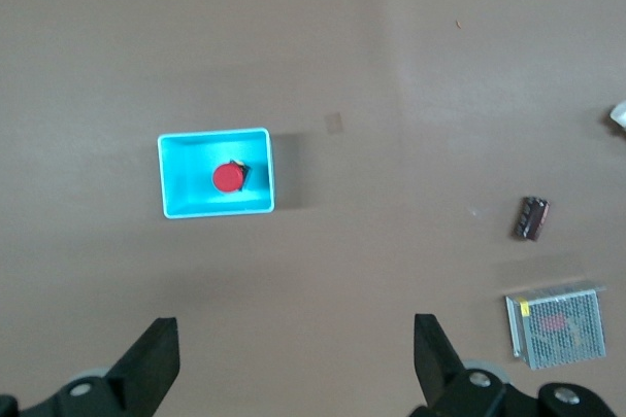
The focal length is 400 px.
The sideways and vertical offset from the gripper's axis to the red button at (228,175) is 4.4 inches to the left and 1.2 inches up.
